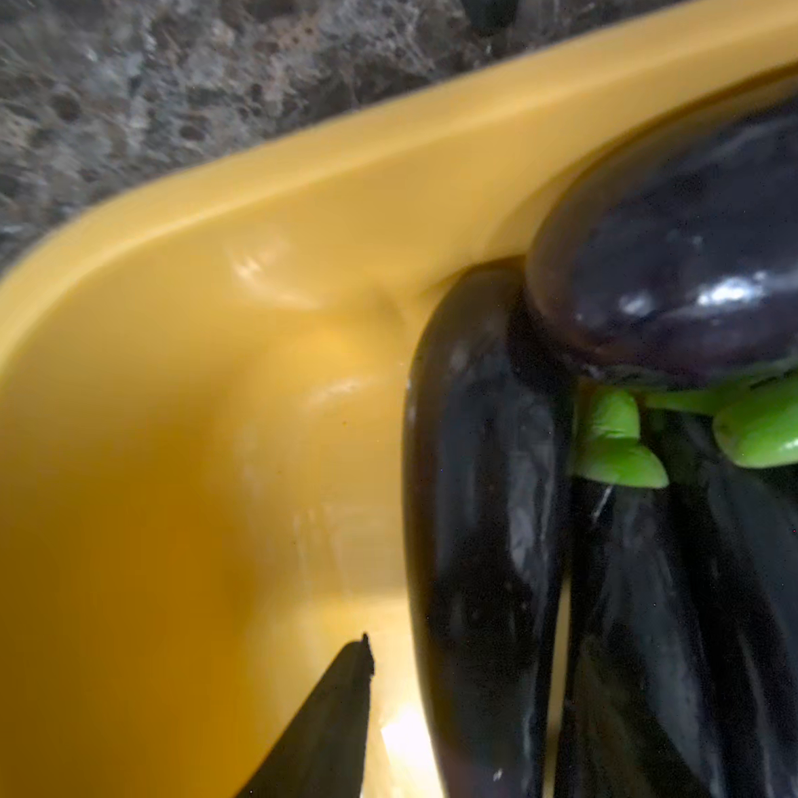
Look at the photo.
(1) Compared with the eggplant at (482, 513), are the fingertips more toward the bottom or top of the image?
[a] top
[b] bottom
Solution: [b]
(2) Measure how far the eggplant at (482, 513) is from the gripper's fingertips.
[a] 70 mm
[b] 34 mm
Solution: [b]
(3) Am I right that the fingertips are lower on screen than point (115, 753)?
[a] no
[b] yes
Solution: [a]
